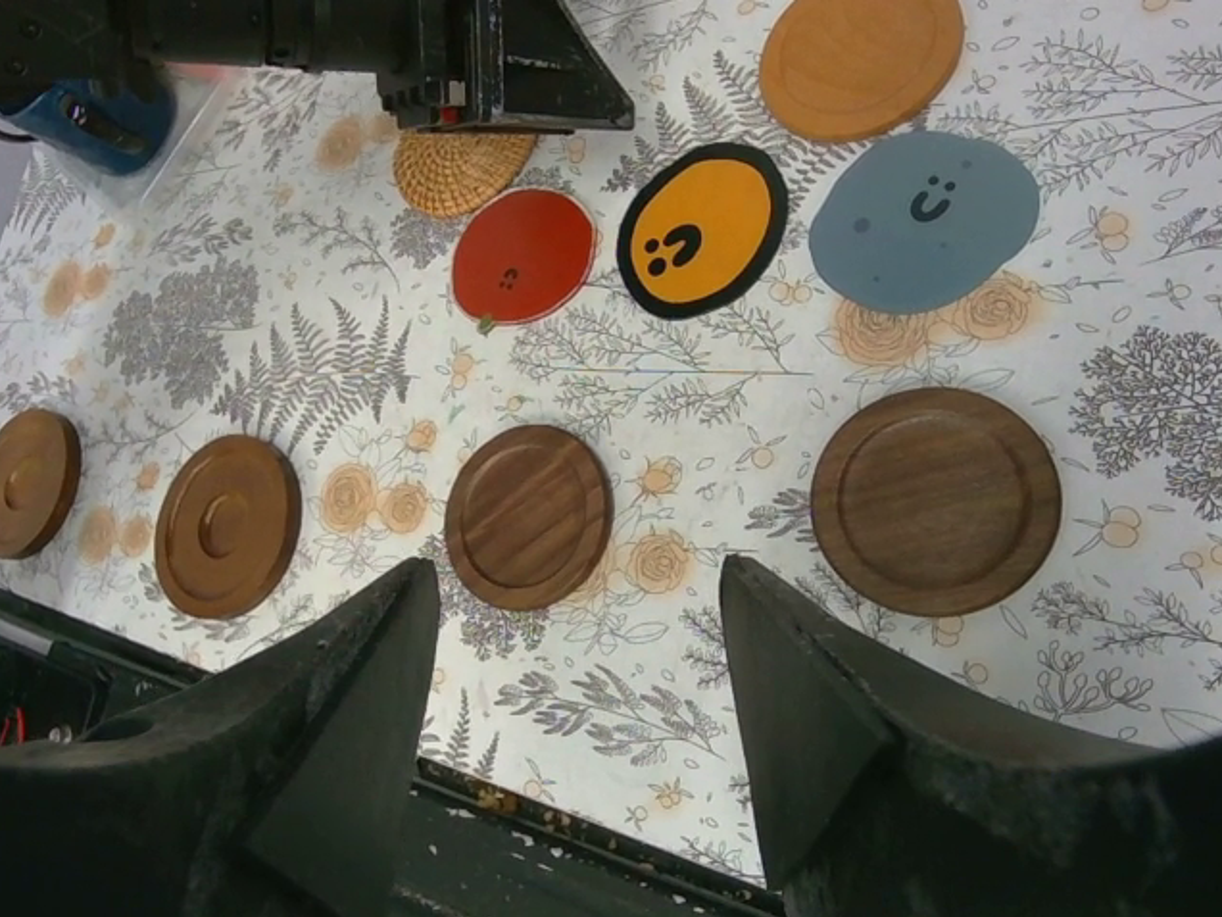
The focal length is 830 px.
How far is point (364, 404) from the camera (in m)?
0.469
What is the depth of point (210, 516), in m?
0.493
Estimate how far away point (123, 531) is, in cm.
53.7
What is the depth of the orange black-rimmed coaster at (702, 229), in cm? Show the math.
Real span ≈ 9.0 cm
Edge pixels: (635, 299), (772, 162)
Apparent span = √((772 - 635)² + (299 - 162)²) = 194 px
Distance = focal length × real span / apparent span = 830 × 9.0 / 194 = 38.5 cm
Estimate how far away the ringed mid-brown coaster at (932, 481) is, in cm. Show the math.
Real span ≈ 8.9 cm
Edge pixels: (935, 389), (935, 616)
Apparent span = 616 - 389 = 227 px
Distance = focal length × real span / apparent span = 830 × 8.9 / 227 = 32.5 cm
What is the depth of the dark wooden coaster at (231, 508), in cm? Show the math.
Real span ≈ 10.6 cm
Edge pixels: (199, 616), (257, 441)
Apparent span = √((257 - 199)² + (616 - 441)²) = 184 px
Distance = focal length × real span / apparent span = 830 × 10.6 / 184 = 47.8 cm
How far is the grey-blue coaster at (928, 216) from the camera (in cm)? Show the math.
Real span ≈ 8.6 cm
Edge pixels: (842, 292), (1000, 148)
Apparent span = √((1000 - 842)² + (292 - 148)²) = 214 px
Distance = focal length × real span / apparent span = 830 × 8.6 / 214 = 33.4 cm
